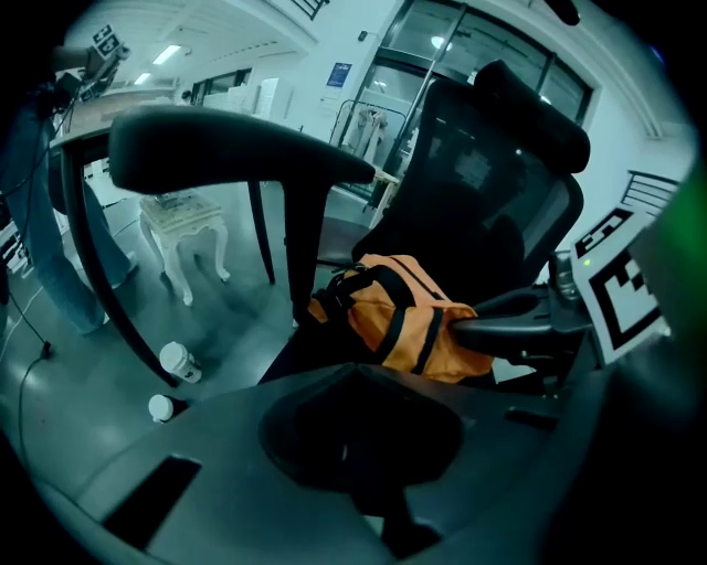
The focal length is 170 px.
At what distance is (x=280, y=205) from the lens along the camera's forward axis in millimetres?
1691

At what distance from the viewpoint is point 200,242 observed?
0.88 m

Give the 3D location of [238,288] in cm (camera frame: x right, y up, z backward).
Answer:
(-58.9, -3.5, -77.0)

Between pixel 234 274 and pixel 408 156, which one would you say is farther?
pixel 408 156

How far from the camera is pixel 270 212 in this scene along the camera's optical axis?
4.950ft

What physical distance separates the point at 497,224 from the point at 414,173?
22.7 centimetres

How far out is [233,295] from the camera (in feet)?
2.40

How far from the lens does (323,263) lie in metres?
0.49

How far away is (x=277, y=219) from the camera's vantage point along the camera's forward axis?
4.791ft

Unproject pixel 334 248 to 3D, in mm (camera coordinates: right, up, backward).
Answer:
(-58, 111, -547)

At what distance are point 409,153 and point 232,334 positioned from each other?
3.08 m

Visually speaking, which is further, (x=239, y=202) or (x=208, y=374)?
(x=239, y=202)

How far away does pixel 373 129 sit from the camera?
5.997ft

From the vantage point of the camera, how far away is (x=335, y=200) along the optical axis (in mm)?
2464

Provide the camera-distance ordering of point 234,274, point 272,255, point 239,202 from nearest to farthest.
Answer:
point 234,274 → point 272,255 → point 239,202

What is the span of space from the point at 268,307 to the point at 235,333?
0.20 metres

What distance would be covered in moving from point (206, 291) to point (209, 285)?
47 millimetres

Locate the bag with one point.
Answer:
(392, 313)
